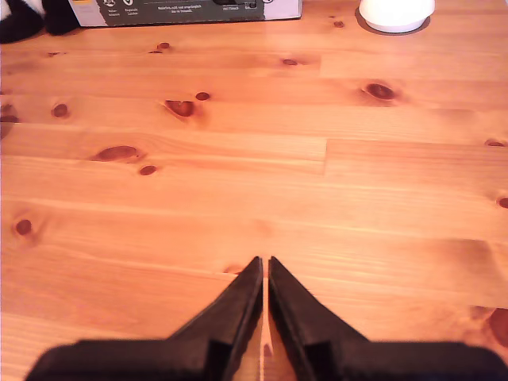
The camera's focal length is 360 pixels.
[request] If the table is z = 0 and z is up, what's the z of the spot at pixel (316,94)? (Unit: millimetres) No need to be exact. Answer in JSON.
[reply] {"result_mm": 0}
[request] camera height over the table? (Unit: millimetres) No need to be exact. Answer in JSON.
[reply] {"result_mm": 214}
